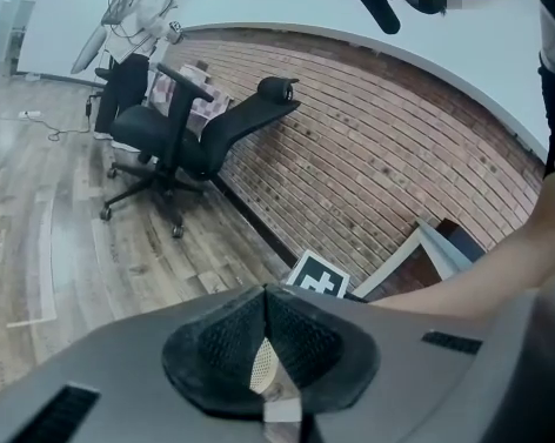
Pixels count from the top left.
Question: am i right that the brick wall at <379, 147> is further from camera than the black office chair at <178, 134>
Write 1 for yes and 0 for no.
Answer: 1

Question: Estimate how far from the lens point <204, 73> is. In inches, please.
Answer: About 52.2 in.

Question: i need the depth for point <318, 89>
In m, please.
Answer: Close to 0.947 m.

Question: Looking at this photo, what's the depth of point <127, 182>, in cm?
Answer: It's about 92.1 cm away.

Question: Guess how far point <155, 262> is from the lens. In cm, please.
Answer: That's 71.0 cm.

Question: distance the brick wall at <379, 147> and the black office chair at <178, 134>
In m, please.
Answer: Close to 0.970 m.

